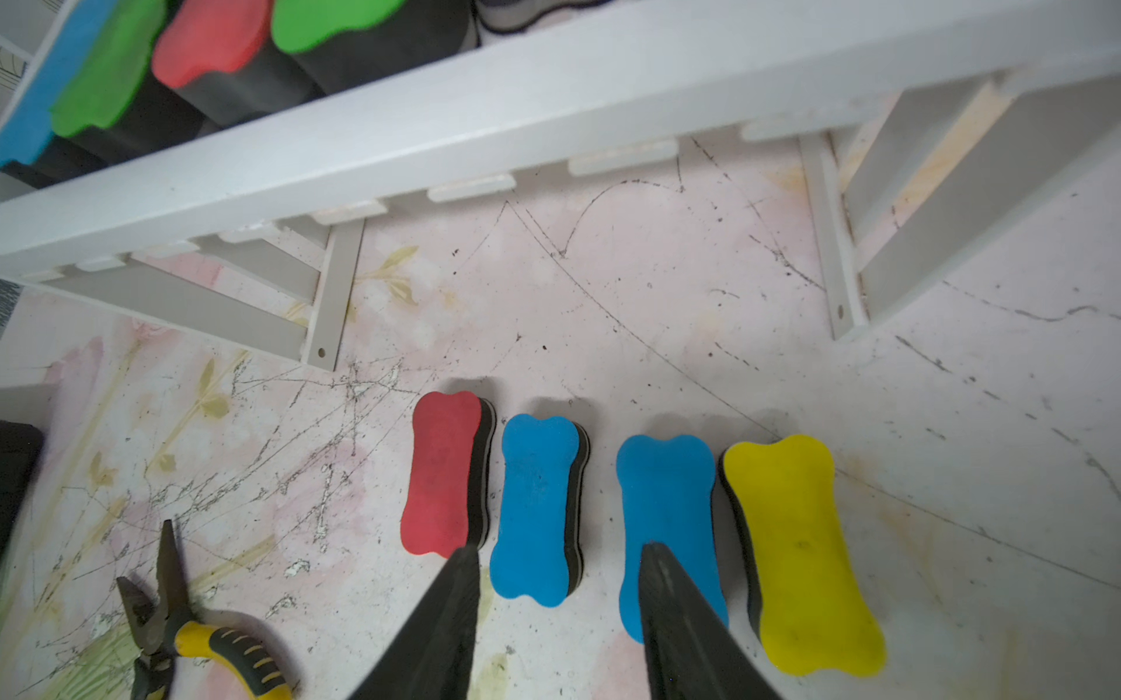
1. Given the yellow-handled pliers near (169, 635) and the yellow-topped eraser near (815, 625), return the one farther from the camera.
Probably the yellow-handled pliers.
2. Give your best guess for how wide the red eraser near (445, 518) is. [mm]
37 mm or so.
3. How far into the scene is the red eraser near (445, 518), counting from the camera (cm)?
18.2 cm or so.
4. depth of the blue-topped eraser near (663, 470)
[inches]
Estimated at 6.2 in.
